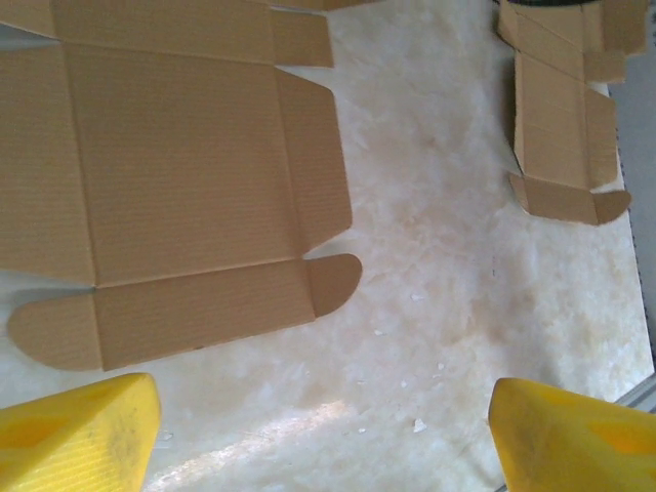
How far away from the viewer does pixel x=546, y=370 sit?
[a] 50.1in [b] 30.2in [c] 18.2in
c

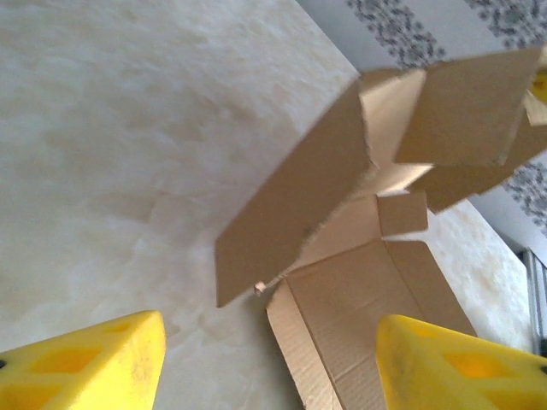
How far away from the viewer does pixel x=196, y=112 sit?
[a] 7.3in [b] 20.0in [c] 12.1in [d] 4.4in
c

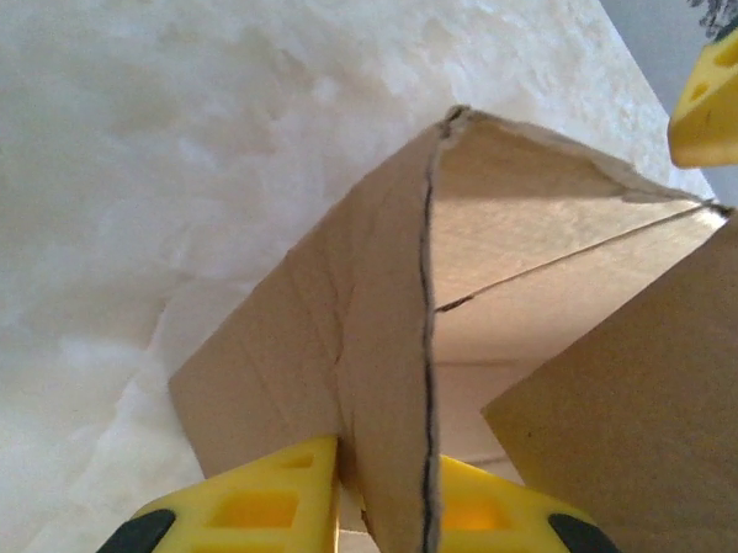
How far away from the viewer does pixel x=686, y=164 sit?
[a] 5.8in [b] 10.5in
a

